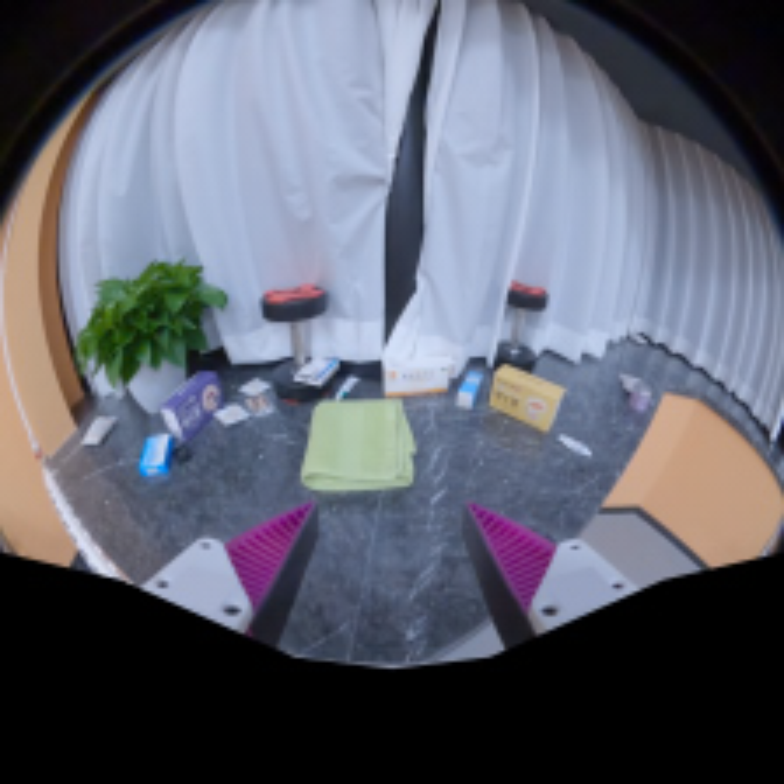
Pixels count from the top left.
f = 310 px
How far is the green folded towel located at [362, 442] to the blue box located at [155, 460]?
About 0.459m apart.
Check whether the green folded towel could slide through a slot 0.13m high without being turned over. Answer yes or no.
yes
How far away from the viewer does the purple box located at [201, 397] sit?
Close to 0.630m.
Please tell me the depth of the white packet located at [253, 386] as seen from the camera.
0.805m or so.
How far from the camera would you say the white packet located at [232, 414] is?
Close to 0.685m.
